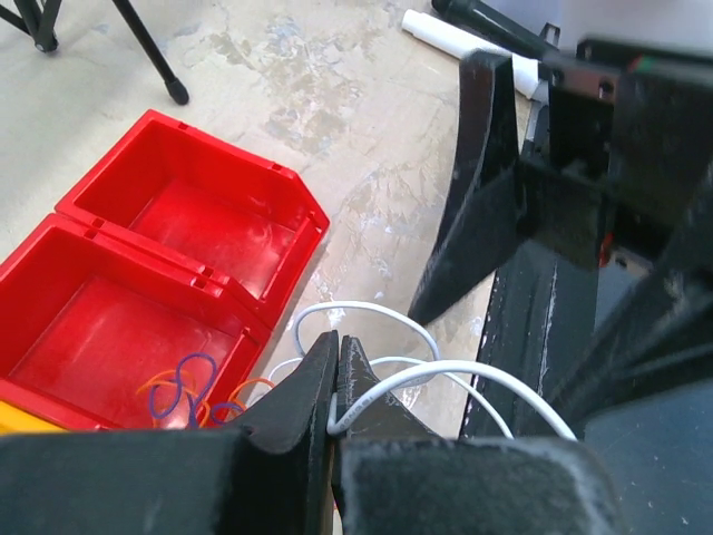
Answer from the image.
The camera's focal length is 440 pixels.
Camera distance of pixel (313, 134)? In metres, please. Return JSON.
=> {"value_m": 0.496}
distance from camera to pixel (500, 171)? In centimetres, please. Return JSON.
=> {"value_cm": 19.3}
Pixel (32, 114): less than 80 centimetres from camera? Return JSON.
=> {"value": true}
